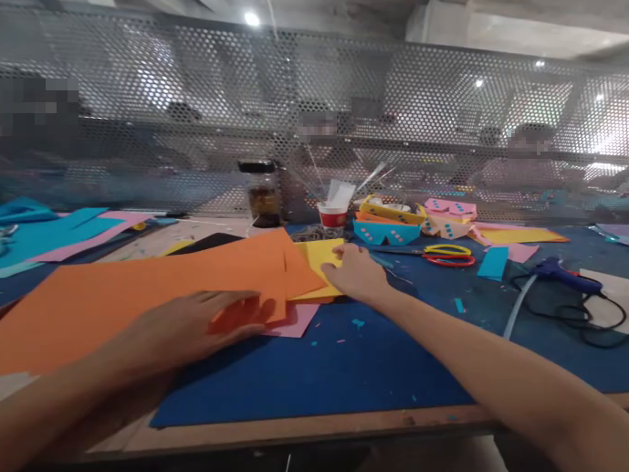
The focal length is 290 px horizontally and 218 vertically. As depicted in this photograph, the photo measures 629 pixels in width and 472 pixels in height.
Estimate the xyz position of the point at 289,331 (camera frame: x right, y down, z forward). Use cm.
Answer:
(-2.7, 15.0, 36.4)

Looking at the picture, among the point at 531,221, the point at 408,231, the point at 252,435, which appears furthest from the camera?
the point at 531,221

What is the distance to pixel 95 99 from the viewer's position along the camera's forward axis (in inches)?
34.15

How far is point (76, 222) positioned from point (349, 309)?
2.087 feet

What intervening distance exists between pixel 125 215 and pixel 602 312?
928 millimetres

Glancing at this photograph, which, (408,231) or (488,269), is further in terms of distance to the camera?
(408,231)

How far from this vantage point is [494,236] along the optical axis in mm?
607

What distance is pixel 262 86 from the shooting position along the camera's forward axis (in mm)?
624

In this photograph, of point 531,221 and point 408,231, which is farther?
point 531,221

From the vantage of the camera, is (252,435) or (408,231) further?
(408,231)

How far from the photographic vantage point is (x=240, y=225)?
0.736 meters

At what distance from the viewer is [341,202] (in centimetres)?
65.4

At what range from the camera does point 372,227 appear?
594 mm

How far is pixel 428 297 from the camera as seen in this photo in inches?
15.84

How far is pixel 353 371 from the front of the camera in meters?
0.294

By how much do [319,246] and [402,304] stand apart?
28.6 centimetres

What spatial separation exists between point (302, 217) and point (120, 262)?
358 millimetres

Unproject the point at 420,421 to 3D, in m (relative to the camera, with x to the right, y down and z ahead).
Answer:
(0.091, 0.219, 0.238)

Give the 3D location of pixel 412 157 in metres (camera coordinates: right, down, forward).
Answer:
(0.506, -0.554, 1.433)

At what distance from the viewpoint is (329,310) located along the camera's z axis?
0.397 m

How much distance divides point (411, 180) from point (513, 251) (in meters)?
0.764

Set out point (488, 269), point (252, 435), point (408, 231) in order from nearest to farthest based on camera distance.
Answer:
point (252, 435) < point (488, 269) < point (408, 231)

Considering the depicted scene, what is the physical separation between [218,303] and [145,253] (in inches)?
13.38
